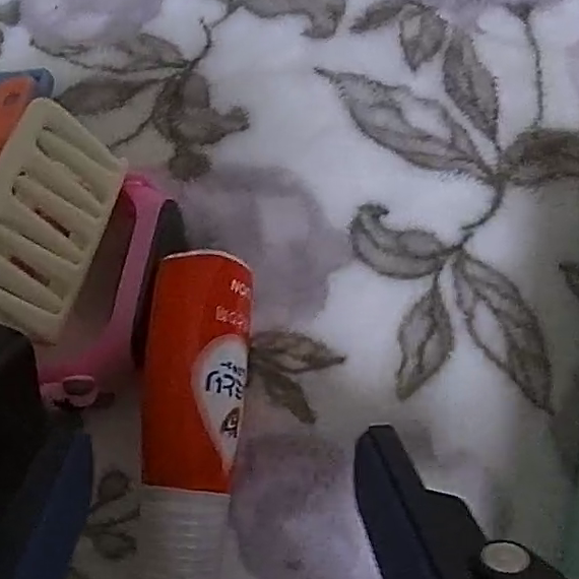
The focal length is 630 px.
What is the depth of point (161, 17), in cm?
20.9
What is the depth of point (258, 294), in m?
0.159
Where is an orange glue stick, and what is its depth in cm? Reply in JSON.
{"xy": [197, 342], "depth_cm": 13.2}
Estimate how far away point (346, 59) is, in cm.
18.7
